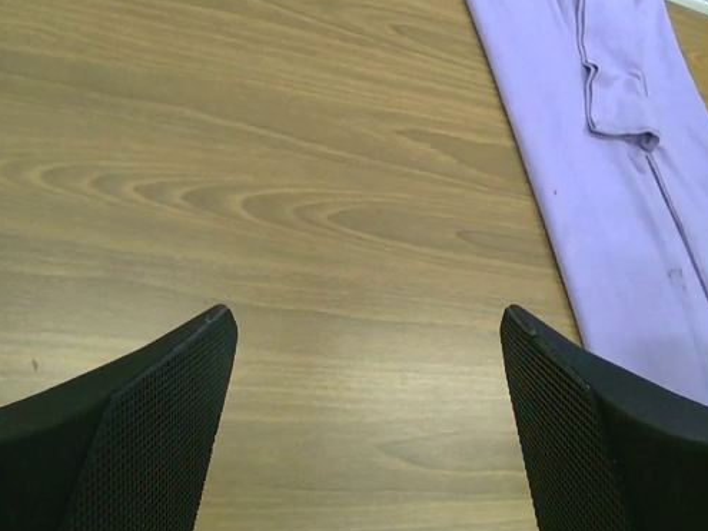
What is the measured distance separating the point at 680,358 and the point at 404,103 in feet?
0.976

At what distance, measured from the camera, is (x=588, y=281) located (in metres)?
0.422

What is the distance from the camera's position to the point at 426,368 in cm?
36.7

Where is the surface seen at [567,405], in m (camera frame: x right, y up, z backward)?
(0.037, -0.024, -0.094)

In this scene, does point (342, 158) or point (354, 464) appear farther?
point (342, 158)

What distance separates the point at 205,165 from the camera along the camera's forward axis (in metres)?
0.359

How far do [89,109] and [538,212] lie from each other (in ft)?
1.056

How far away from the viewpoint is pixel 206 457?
0.130m

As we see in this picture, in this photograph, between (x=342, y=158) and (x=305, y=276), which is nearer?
(x=305, y=276)

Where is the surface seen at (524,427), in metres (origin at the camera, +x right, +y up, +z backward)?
(0.039, -0.037, -0.126)

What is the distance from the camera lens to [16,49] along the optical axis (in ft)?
1.123

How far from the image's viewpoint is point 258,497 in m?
0.317

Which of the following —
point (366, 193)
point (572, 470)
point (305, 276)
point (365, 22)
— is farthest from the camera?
point (365, 22)

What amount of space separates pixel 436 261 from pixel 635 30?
0.334 metres

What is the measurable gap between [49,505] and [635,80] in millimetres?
561

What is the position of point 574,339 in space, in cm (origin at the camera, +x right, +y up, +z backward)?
(16.4, -5.5, -40.9)

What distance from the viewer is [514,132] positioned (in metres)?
0.443

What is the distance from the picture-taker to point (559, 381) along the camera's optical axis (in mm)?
98

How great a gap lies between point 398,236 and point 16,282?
0.744 feet

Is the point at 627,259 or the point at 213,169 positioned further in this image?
the point at 627,259

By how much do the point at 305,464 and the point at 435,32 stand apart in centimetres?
34.1

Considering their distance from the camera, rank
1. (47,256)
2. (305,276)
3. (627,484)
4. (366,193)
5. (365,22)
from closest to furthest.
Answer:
(627,484)
(47,256)
(305,276)
(366,193)
(365,22)

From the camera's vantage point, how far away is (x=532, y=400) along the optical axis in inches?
4.63
